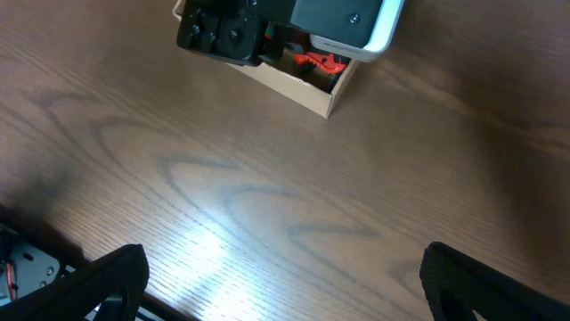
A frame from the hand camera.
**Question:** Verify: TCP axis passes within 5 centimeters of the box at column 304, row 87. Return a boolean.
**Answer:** True

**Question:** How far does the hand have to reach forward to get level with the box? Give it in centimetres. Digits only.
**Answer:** 22.5

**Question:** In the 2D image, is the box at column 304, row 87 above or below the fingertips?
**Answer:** Above

